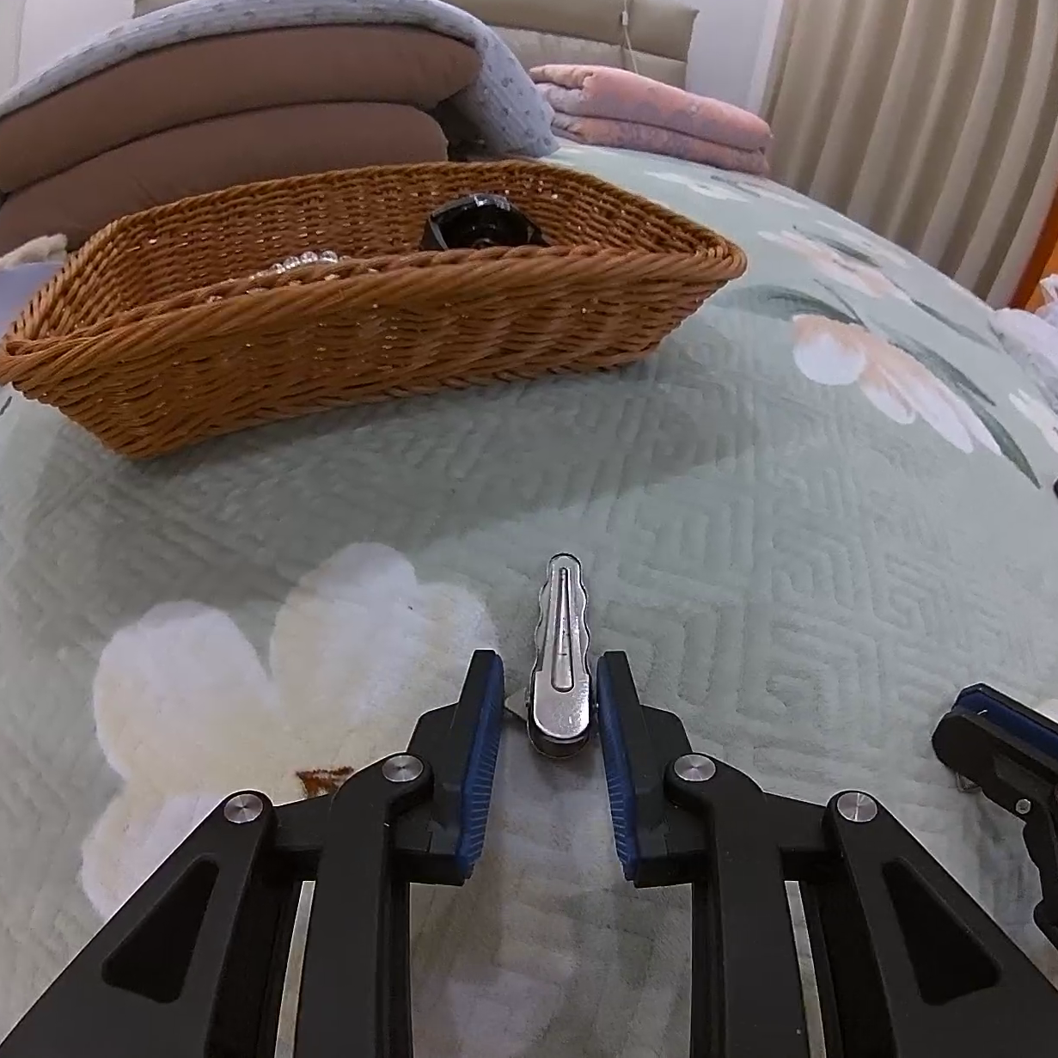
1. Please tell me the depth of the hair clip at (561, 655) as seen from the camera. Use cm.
It's 12 centimeters away.
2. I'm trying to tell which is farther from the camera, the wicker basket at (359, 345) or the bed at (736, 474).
That's the bed.
